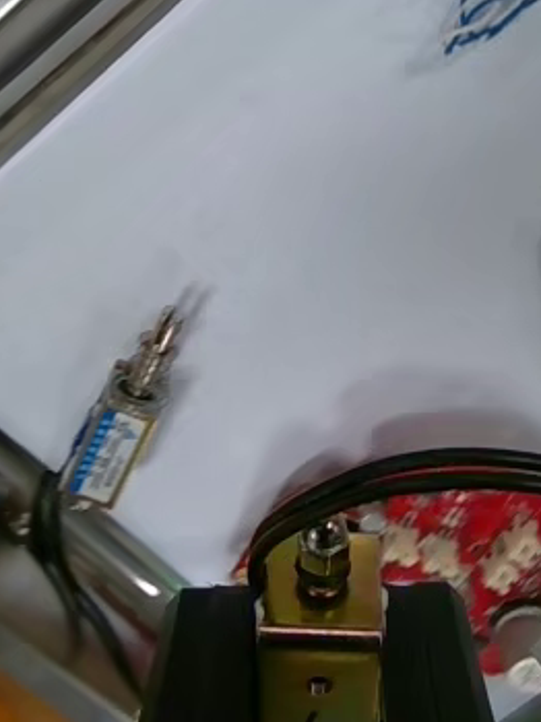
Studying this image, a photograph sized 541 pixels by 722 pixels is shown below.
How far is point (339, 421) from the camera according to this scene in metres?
0.209

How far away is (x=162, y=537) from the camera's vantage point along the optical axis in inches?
8.78

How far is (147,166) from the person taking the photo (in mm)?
175

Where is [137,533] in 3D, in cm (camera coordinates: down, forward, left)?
(4.3, 22.2, 3.4)

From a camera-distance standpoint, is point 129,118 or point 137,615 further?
point 137,615

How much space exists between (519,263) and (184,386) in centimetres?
8.6

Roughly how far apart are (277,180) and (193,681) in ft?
0.376

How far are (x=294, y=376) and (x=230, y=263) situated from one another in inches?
1.33

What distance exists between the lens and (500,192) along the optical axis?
0.182 meters

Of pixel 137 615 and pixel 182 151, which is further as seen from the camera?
pixel 137 615

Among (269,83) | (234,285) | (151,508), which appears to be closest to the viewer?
(269,83)

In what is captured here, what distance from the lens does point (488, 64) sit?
0.168 meters

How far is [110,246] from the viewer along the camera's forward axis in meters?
0.184

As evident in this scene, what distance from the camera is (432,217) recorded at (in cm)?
18.4

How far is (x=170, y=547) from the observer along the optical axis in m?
0.225

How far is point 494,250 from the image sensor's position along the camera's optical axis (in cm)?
18.9

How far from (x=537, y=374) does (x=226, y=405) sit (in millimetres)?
79

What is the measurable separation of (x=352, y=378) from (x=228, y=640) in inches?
4.45

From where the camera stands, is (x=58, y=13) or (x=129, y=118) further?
(x=129, y=118)

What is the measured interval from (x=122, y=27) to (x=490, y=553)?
155 millimetres

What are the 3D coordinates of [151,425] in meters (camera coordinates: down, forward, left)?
(0.014, 0.189, 0.026)

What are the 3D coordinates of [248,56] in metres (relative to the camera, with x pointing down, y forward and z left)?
(-0.064, 0.165, 0.005)

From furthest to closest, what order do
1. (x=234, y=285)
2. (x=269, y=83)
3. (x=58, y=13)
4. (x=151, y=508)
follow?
(x=151, y=508) > (x=234, y=285) > (x=269, y=83) > (x=58, y=13)
